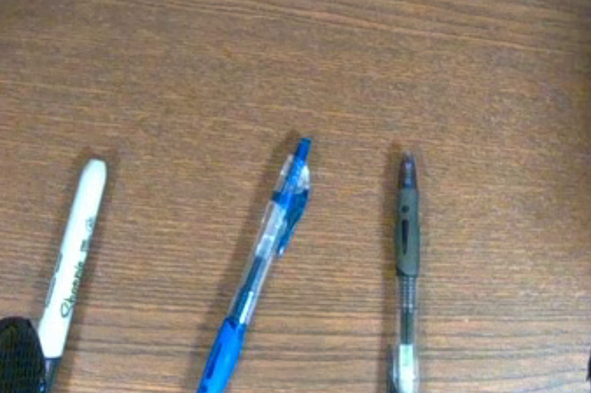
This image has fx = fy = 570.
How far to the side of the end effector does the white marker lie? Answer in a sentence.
My estimate is 4.5 inches left.
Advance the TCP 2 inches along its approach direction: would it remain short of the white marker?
yes
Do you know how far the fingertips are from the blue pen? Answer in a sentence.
The gap is 6.6 inches.
